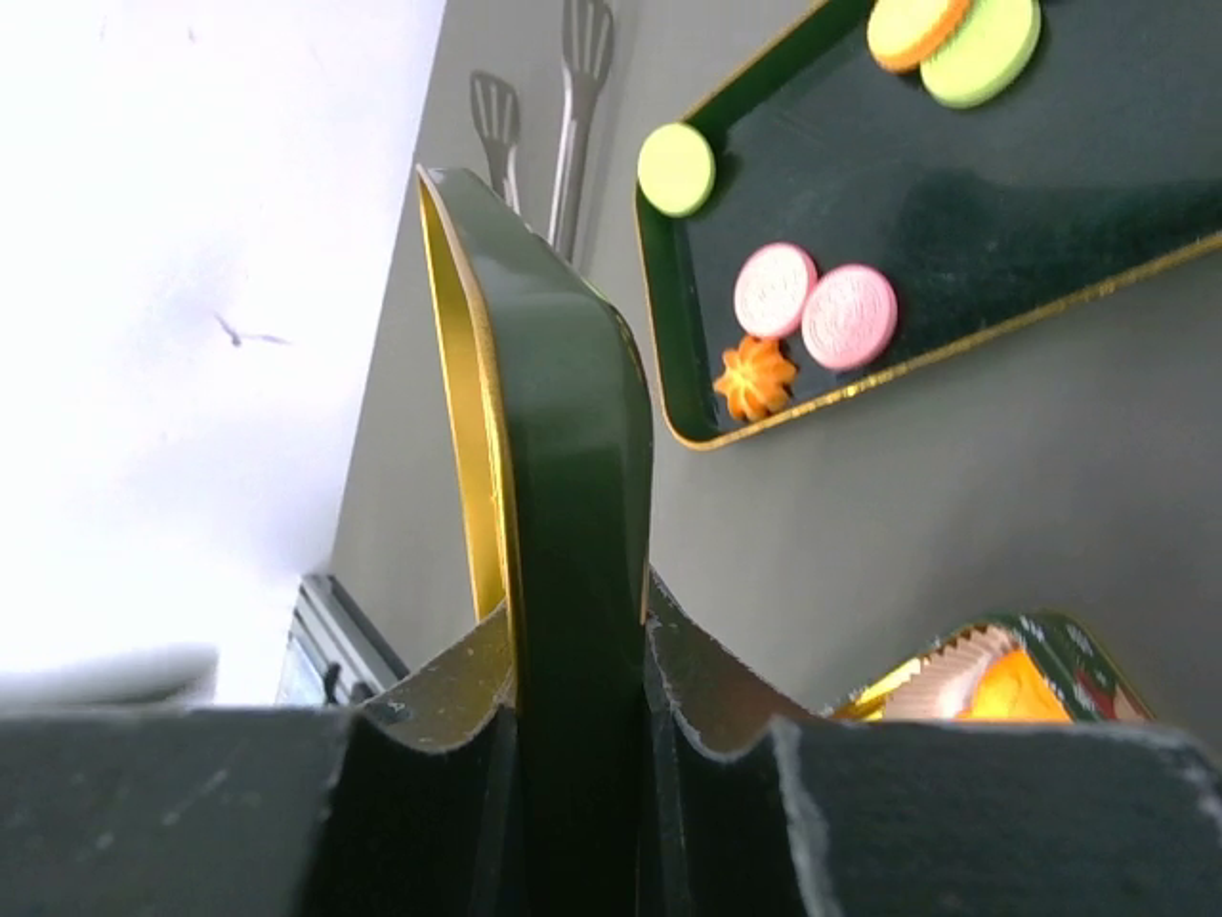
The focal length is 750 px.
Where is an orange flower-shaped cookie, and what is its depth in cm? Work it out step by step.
Position in the image: (757, 373)
Edge pixels: (727, 397), (784, 359)
Size in pixels = √((784 − 727)² + (397 − 359)²) = 69 px
Physical size ≈ 3.3 cm
Depth = focal length × physical size / size in pixels = 750 × 3.3 / 69 = 35.9 cm
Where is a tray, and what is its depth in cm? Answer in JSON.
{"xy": [1007, 211], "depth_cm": 28.5}
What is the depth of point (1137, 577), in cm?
24.4
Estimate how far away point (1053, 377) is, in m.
0.269
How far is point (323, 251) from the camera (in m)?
0.767
